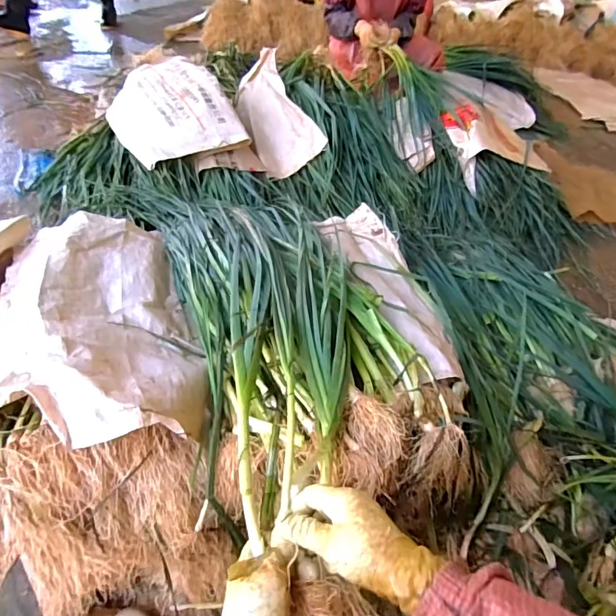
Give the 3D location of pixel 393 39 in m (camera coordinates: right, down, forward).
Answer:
(0.349, -1.092, 1.741)

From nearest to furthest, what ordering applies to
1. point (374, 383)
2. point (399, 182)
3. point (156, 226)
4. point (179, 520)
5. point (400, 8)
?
point (179, 520) < point (374, 383) < point (156, 226) < point (399, 182) < point (400, 8)

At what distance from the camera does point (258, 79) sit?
144.1cm

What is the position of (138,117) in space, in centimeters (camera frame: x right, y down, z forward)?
(-46.7, -52.5, 118.2)

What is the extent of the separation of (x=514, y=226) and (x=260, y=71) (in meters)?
0.998

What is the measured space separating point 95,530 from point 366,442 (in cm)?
36.8

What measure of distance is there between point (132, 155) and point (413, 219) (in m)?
0.834

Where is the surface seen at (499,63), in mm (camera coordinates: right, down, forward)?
(927, -1185, 2071)

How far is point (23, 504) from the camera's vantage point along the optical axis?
20.20 inches

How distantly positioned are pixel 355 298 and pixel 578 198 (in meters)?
1.454

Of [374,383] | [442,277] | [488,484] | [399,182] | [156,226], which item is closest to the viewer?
[374,383]

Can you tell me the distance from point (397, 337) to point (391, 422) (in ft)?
0.545

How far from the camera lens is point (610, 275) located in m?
1.435

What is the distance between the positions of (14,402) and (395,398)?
52.5cm

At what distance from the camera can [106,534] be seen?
0.560 metres

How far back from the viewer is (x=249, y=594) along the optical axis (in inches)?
13.01

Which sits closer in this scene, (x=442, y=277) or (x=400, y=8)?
(x=442, y=277)

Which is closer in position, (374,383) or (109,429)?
(109,429)

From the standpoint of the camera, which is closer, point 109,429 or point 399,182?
point 109,429

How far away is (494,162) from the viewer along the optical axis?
145.7 centimetres

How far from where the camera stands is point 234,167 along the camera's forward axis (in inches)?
48.06

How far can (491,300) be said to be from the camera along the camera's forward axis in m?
1.060

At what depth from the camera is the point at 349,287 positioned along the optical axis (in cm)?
72.8
